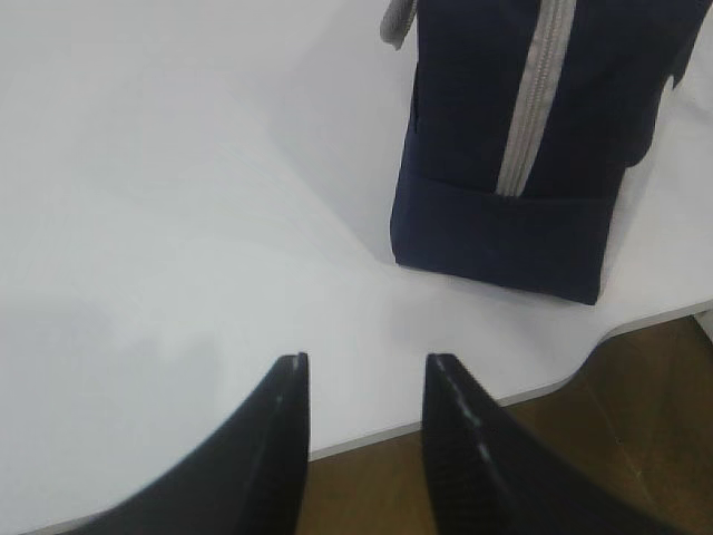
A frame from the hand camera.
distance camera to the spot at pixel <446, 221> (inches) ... 12.9
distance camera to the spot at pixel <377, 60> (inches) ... 21.0
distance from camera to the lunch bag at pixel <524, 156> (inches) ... 10.8
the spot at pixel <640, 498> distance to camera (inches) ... 36.8
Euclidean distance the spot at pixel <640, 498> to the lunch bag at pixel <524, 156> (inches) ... 35.4
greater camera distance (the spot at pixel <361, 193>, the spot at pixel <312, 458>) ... spot at pixel <361, 193>
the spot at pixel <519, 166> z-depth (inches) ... 11.0
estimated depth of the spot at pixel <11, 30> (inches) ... 22.7
